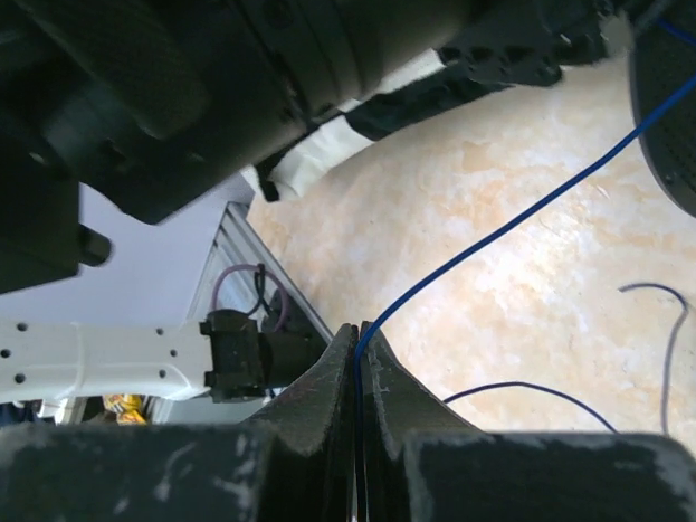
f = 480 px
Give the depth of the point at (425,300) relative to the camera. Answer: approximately 44.3 centimetres
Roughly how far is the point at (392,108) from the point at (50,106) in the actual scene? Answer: approximately 31.7 centimetres
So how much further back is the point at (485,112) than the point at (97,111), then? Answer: approximately 30.5 centimetres
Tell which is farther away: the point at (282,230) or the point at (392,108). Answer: the point at (282,230)
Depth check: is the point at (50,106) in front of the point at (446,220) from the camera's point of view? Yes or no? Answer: yes
